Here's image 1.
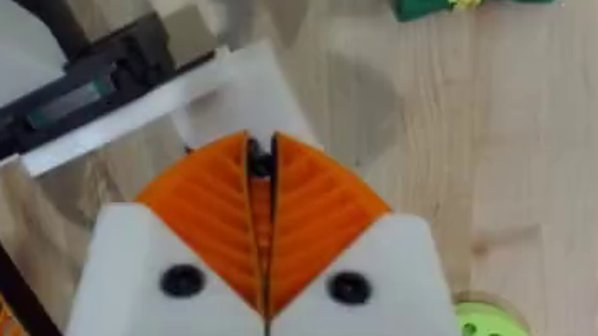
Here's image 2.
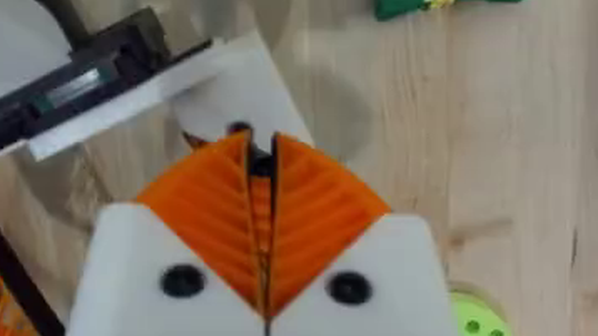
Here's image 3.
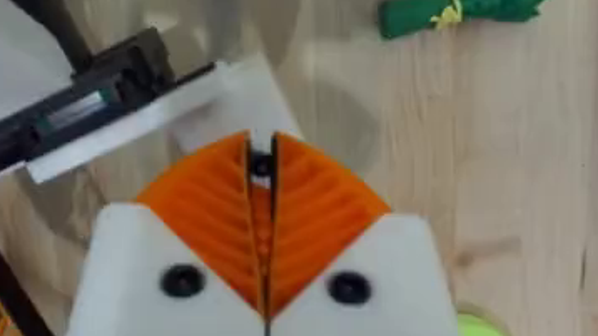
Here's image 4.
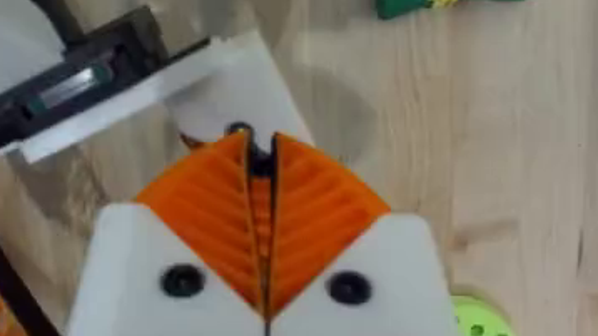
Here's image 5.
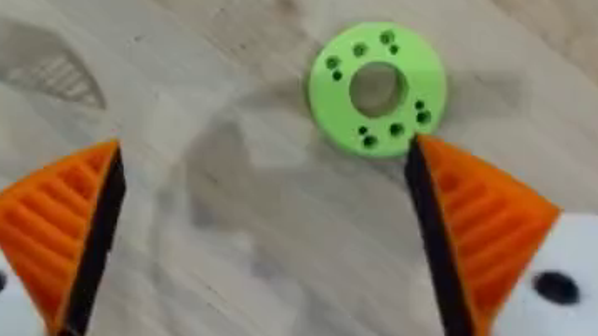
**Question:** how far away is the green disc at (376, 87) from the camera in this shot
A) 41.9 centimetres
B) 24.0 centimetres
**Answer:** A)

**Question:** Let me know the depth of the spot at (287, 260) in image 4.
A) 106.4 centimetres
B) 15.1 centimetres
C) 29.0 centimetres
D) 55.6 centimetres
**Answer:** B)

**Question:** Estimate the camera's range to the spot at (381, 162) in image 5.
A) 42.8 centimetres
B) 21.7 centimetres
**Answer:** A)

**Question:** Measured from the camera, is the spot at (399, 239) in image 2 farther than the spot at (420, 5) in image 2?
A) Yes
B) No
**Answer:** B)

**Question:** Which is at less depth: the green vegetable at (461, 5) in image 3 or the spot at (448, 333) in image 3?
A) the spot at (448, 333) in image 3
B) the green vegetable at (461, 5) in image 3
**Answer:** A)

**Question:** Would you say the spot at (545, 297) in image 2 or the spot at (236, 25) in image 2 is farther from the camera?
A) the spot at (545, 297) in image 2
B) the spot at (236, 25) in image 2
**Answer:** A)

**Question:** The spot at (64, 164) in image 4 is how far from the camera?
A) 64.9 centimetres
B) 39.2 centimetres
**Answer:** B)

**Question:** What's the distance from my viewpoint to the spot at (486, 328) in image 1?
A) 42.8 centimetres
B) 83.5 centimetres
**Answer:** A)

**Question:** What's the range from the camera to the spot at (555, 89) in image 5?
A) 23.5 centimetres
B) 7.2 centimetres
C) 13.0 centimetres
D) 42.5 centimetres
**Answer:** D)

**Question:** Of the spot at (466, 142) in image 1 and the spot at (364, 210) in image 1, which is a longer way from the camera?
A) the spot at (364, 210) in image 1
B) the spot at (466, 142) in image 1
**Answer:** B)

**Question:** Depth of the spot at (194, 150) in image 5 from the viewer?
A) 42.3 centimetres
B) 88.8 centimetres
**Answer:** A)

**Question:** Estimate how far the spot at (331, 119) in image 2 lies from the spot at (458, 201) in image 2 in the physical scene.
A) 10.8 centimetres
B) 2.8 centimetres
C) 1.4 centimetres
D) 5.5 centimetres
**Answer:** A)

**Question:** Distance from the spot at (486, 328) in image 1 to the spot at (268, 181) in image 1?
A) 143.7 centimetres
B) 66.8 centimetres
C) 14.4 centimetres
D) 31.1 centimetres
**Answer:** D)

